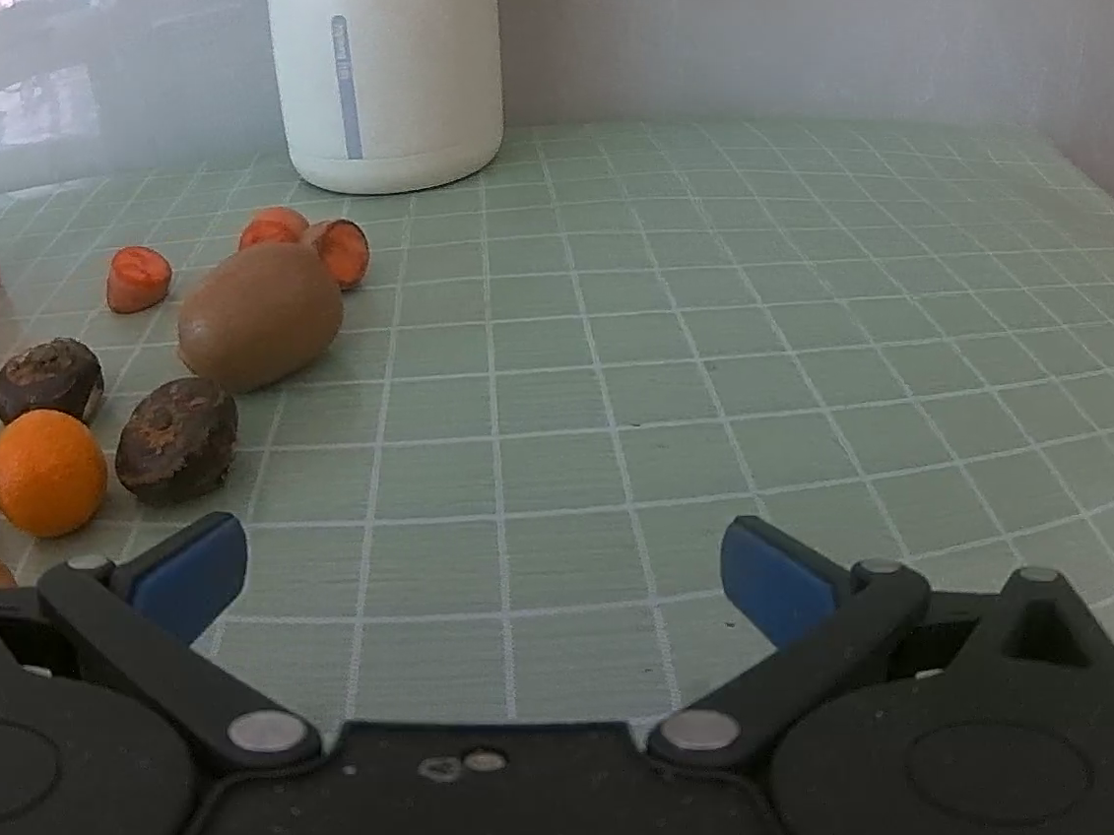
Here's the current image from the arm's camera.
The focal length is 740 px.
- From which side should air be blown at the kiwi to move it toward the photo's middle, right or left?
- Left
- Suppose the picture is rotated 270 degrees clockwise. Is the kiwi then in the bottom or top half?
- Bottom
